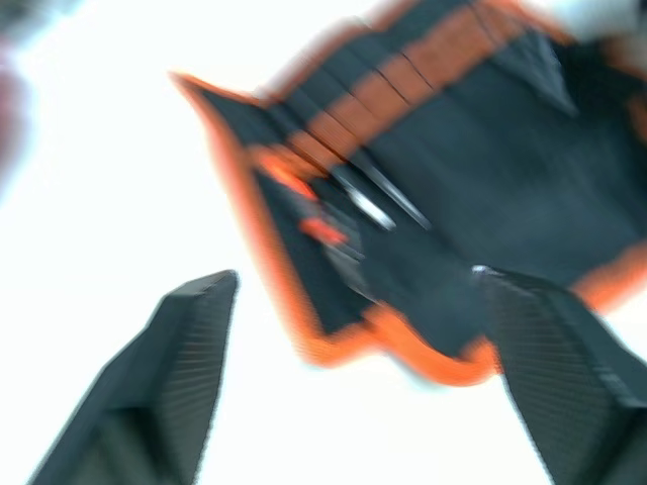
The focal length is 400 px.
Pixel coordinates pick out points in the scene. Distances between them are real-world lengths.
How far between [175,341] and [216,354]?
0.019 metres

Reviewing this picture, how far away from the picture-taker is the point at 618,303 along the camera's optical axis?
5.64 inches

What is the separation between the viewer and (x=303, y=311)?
0.536ft

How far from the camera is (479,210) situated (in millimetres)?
175

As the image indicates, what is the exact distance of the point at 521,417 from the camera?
83 millimetres

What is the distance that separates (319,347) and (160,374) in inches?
3.92

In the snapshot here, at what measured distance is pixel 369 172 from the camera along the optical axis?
0.659 feet

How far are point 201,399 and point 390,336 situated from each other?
9.7 cm

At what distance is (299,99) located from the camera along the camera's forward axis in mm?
234

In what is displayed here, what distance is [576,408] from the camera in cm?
6.3

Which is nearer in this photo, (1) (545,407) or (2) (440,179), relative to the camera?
(1) (545,407)

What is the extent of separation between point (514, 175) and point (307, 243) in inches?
3.86

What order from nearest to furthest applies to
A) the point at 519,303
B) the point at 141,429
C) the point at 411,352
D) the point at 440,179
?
the point at 141,429
the point at 519,303
the point at 411,352
the point at 440,179

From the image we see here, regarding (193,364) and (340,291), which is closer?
(193,364)

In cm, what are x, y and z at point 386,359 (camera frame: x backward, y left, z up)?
(-15.8, -2.5, -4.7)

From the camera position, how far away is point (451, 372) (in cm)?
14.5

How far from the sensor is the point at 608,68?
0.189 m

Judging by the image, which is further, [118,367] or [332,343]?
[332,343]

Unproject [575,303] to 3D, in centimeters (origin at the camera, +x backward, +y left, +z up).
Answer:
(-7.1, -4.6, -1.1)

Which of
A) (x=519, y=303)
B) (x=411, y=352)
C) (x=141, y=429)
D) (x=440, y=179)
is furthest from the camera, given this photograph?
(x=440, y=179)

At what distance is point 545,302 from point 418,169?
131 millimetres

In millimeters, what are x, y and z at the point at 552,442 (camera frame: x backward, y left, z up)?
(-71, -41, -36)

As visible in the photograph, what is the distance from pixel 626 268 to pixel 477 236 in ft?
0.177
